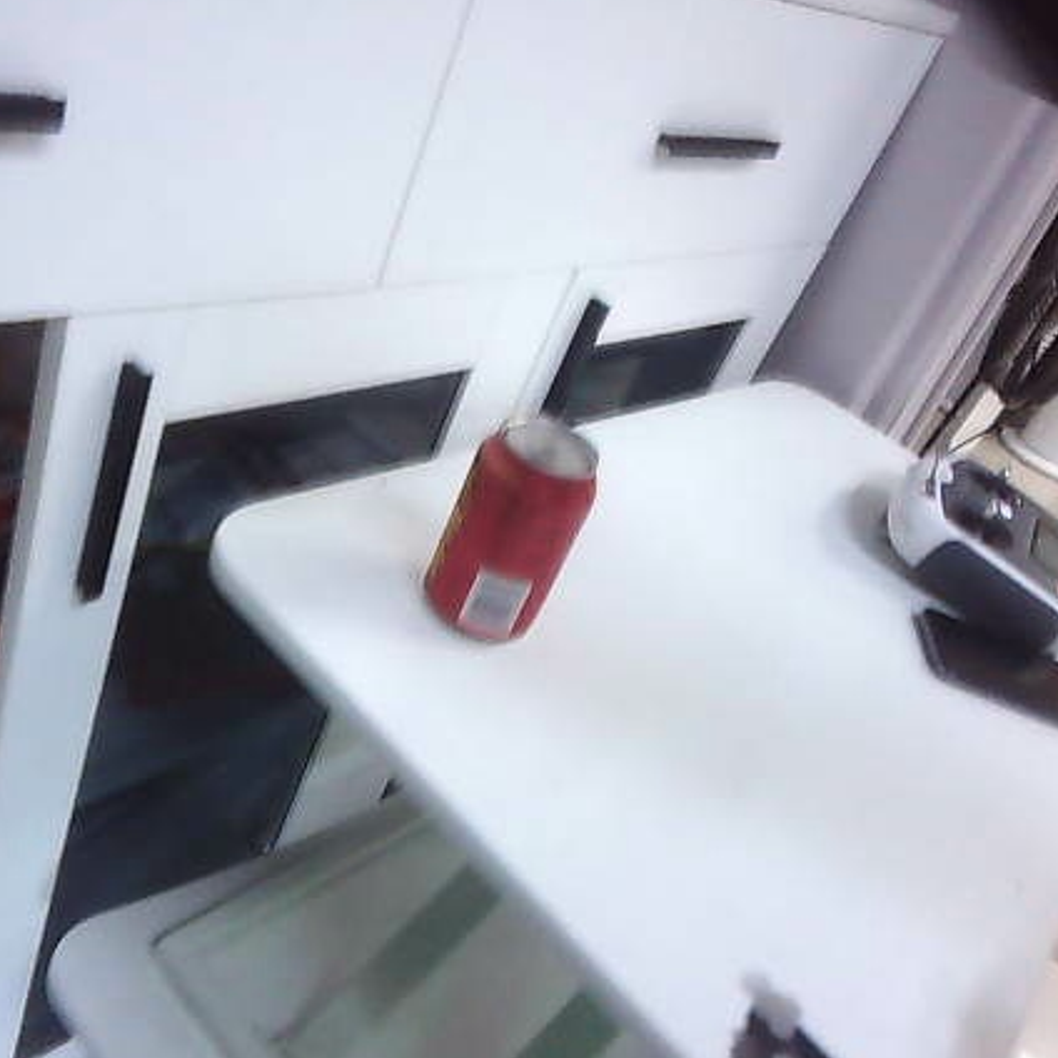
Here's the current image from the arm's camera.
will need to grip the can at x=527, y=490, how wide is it 6.1 cm
